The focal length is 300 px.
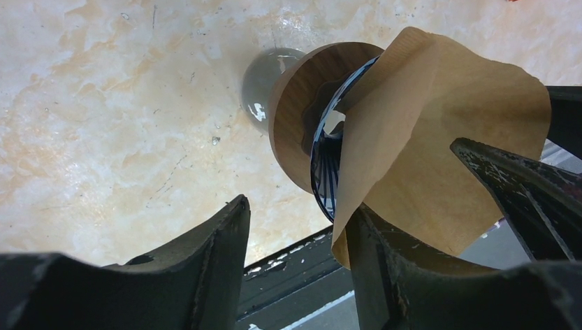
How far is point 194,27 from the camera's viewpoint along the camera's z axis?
269mm

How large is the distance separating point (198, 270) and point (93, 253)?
30.6 cm

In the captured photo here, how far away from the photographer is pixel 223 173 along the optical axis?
1.069 feet

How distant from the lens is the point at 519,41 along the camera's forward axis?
393 mm

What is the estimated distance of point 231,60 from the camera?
28.9 cm

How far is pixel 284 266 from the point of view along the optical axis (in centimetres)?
39.6

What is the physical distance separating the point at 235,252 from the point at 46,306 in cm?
8.2

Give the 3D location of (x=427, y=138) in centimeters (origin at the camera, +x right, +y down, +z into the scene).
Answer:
(7.1, -1.4, 15.4)

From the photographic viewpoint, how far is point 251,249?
0.371 m

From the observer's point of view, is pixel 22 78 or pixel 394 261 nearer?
pixel 394 261

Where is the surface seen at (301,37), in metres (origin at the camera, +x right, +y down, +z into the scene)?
(0.011, -0.128, 0.302)

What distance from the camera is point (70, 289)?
3.7 centimetres

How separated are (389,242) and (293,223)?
296mm

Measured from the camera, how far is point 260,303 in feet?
1.312

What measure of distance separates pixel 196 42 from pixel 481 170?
24.9cm

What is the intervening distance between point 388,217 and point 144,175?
0.241m

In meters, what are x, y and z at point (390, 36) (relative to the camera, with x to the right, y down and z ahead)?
(0.111, -0.143, 0.331)

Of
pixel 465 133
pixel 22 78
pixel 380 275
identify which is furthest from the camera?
pixel 22 78

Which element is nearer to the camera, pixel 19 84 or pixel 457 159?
pixel 457 159

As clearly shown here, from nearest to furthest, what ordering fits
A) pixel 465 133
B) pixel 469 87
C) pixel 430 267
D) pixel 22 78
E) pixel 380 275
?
pixel 430 267 < pixel 380 275 < pixel 469 87 < pixel 465 133 < pixel 22 78

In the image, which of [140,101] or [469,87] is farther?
[140,101]

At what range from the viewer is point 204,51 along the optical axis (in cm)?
27.8

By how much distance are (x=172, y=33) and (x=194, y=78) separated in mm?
42
